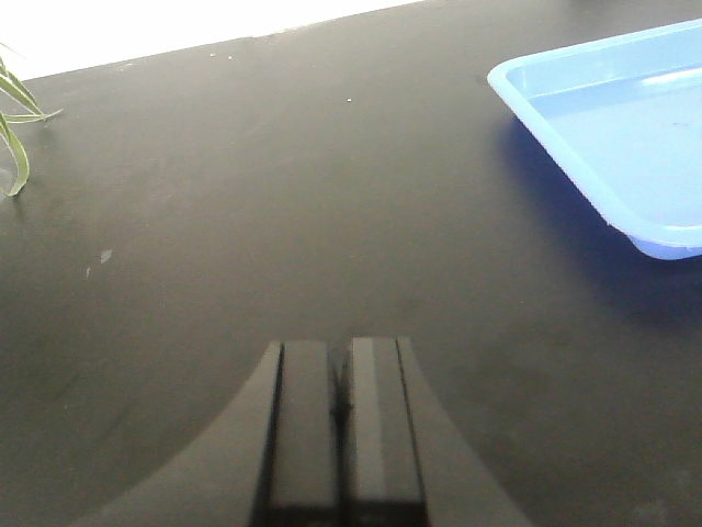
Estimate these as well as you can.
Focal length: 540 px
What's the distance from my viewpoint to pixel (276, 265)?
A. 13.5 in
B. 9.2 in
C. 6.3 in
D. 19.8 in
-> A
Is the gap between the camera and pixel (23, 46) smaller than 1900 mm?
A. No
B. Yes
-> B
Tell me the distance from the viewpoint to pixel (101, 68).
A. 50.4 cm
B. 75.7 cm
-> B
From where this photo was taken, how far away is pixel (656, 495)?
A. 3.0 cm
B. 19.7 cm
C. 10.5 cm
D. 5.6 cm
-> B
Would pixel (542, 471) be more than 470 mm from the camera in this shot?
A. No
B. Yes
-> A
